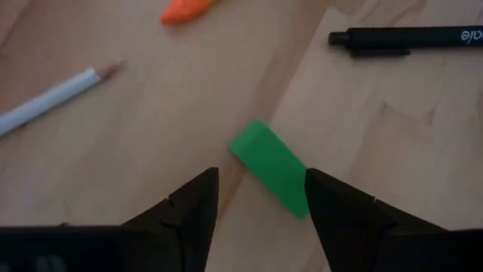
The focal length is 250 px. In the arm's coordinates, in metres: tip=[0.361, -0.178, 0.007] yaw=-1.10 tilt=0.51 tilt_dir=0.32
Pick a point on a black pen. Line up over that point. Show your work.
Black pen: pixel (412, 38)
Going straight down, the gripper lands at: (261, 180)
Offset right in the image ≈ 0.082 m
Offset up in the image ≈ 0.076 m
Image right, in the arm's axes = (cos(yaw), sin(yaw)) = (cos(-1.10), sin(-1.10)) = (0.454, -0.891)
Image up, in the arm's axes = (-sin(yaw), cos(yaw)) = (0.891, 0.454)
Move = offset right * image right + offset up * image up = 0.082 * (0.454, -0.891) + 0.076 * (0.891, 0.454) = (0.105, -0.039) m
New position = tip + move = (0.361, -0.178) + (0.105, -0.039) = (0.466, -0.217) m
Length of the move = sqrt(0.105^2 + (-0.039)^2) = 0.112 m
Lined up to begin with (within 0.02 m)? 0.112 >= 0.02, so no
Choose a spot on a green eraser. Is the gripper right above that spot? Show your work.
Green eraser: pixel (273, 168)
Going straight down, the gripper lands at: (261, 180)
Offset right in the image ≈ 0.005 m
Offset up in the image ≈ 0.006 m
Image right, in the arm's axes = (cos(yaw), sin(yaw)) = (cos(-1.10), sin(-1.10)) = (0.454, -0.891)
Image up, in the arm's axes = (-sin(yaw), cos(yaw)) = (0.891, 0.454)
Move = offset right * image right + offset up * image up = 0.005 * (0.454, -0.891) + 0.006 * (0.891, 0.454) = (0.008, -0.002) m
New position = tip + move = (0.361, -0.178) + (0.008, -0.002) = (0.369, -0.180) m
Length of the move = sqrt(0.008^2 + (-0.002)^2) = 0.008 m
Lined up (within 0.02 m)? 0.008 < 0.02, so yes
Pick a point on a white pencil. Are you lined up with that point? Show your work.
White pencil: pixel (52, 96)
Going straight down, the gripper lands at: (261, 180)
Offset right in the image ≈ -0.104 m
Offset up in the image ≈ 0.042 m
Image right, in the arm's axes = (cos(yaw), sin(yaw)) = (cos(-1.10), sin(-1.10)) = (0.454, -0.891)
Image up, in the arm's axes = (-sin(yaw), cos(yaw)) = (0.891, 0.454)
Move = offset right * image right + offset up * image up = -0.104 * (0.454, -0.891) + 0.042 * (0.891, 0.454) = (-0.010, 0.112) m
New position = tip + move = (0.361, -0.178) + (-0.010, 0.112) = (0.351, -0.066) m
Length of the move = sqrt((-0.010)^2 + 0.112^2) = 0.112 m
Lined up (within 0.02 m)? 0.112 >= 0.02, so no
